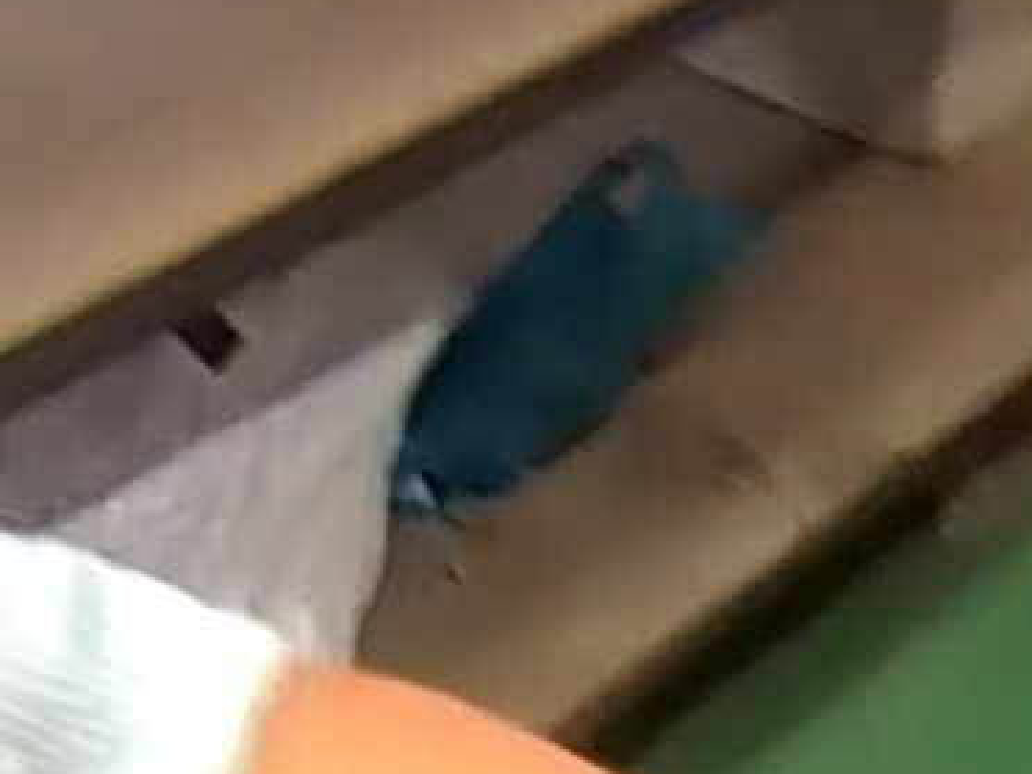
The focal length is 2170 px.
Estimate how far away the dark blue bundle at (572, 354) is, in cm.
130.4
